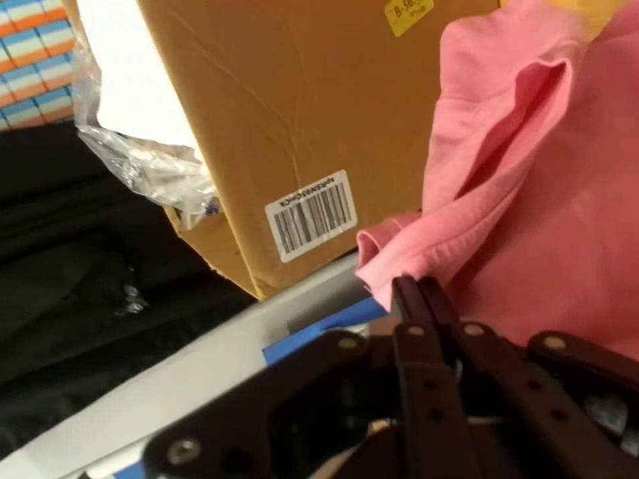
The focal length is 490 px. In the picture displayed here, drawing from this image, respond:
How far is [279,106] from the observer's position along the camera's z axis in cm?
34.3

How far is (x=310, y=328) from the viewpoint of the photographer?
3.368 feet

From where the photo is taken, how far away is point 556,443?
0.079m

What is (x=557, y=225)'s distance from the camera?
196 mm

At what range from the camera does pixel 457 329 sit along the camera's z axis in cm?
12.6

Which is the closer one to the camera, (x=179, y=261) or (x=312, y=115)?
(x=312, y=115)

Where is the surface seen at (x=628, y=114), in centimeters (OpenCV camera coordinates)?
(14.1, -5.7, 22.1)

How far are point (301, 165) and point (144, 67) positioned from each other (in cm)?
14.3

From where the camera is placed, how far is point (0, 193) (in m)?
0.550

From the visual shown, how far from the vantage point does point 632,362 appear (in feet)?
0.365

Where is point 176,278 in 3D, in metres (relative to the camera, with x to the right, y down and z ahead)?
(-0.190, 0.052, 0.656)

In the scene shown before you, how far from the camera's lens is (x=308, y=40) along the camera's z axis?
1.137 feet

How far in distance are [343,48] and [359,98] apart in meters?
0.038

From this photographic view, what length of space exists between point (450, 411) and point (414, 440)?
1.3cm

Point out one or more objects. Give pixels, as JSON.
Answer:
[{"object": "pink cloth", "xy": [619, 200]}]

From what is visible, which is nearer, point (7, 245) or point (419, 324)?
point (419, 324)

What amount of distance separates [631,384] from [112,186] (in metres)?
0.602

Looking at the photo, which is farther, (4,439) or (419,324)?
(4,439)
